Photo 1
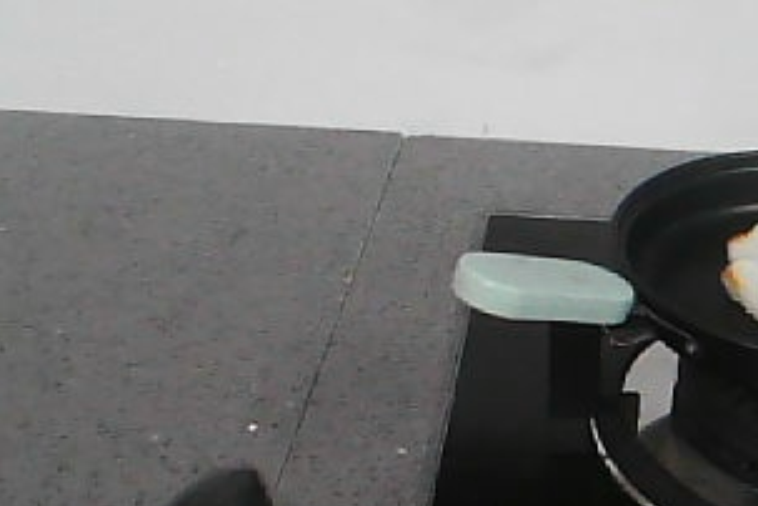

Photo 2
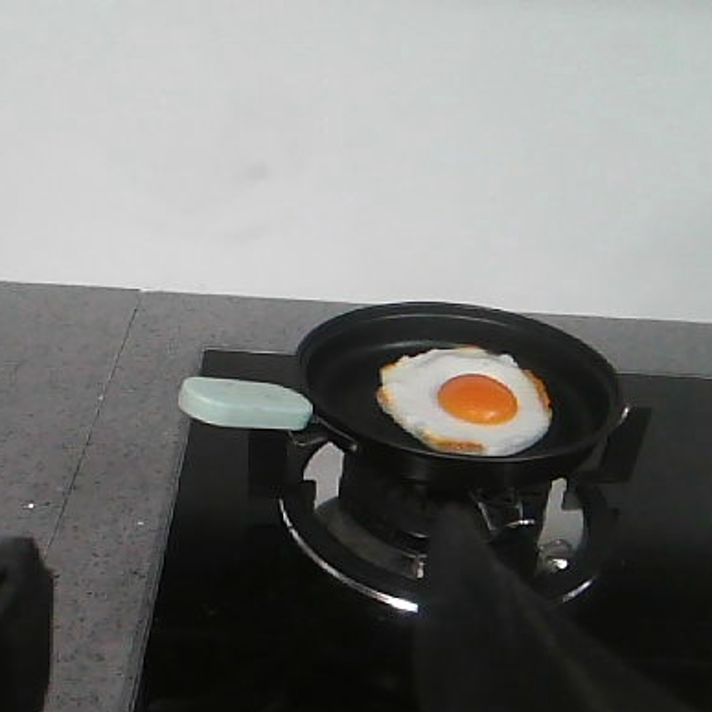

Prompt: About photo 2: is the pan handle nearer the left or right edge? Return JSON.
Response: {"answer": "left"}

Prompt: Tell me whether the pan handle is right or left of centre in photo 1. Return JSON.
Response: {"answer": "right"}

